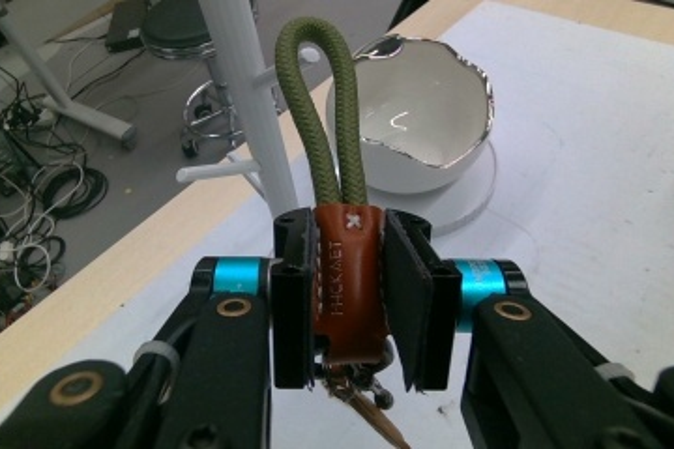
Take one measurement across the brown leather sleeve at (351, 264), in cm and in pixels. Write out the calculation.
Physical span ≈ 3.8 cm
Edge pixels: (351, 206), (351, 362)
Span in pixels = 362 - 206 = 156 px
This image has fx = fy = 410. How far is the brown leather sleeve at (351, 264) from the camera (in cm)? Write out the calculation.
Distance = focal length * physical span / span in pixels = 410 * 3.8 / 156 = 10.0 cm
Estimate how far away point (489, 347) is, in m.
0.067
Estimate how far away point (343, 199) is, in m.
0.114
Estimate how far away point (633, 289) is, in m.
0.298
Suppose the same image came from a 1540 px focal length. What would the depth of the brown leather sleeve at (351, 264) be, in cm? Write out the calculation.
Distance = focal length * physical span / span in pixels = 1540 * 3.8 / 156 = 37.5 cm
